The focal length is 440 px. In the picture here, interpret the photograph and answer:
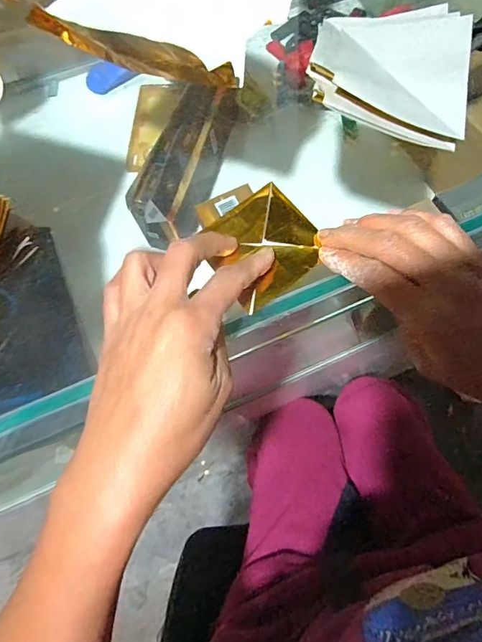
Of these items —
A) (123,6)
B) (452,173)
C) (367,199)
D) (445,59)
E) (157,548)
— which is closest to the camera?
(445,59)

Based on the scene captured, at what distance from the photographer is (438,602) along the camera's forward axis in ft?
1.002

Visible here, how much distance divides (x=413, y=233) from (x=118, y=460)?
0.196 metres

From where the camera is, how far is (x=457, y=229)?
251 mm

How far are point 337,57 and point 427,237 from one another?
159 mm

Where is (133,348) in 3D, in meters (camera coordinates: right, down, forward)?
(-0.055, 0.013, 0.236)

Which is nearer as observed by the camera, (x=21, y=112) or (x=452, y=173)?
(x=452, y=173)

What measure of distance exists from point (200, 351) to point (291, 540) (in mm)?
384

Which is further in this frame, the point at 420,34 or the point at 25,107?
the point at 25,107

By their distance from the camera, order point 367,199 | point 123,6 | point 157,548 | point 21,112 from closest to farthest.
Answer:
point 123,6 → point 367,199 → point 21,112 → point 157,548

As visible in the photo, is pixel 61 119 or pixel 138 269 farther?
pixel 61 119

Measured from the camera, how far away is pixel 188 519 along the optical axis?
1031 mm

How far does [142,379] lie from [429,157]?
19.28 inches

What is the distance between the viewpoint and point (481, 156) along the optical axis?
0.448 metres

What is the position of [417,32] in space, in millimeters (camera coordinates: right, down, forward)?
(138, -225, 311)

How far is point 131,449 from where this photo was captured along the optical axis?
0.221m

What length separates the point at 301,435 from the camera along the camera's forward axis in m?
0.627

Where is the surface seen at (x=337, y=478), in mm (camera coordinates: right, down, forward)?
(129, 203, 602)

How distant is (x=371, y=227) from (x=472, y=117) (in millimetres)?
295

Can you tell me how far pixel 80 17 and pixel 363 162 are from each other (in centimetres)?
36.7

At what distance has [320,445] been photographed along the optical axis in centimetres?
61.7

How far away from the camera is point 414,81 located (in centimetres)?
30.9

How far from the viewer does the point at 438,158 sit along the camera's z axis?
20.15 inches
